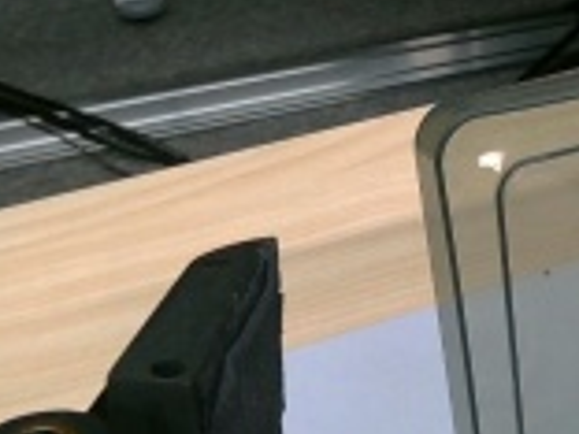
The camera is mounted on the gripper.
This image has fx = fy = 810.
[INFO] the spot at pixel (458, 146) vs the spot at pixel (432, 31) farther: spot at pixel (432, 31)
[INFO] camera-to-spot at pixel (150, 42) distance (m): 1.266
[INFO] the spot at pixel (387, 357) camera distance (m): 0.251
